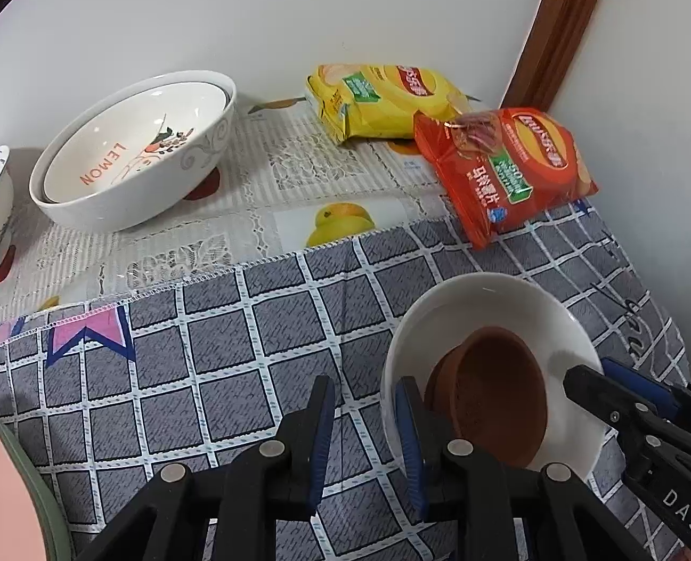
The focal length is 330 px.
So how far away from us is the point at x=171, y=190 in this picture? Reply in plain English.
Around 199 mm.

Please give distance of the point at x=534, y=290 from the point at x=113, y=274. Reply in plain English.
Around 270 mm, point to point.

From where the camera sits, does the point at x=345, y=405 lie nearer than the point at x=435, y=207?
yep

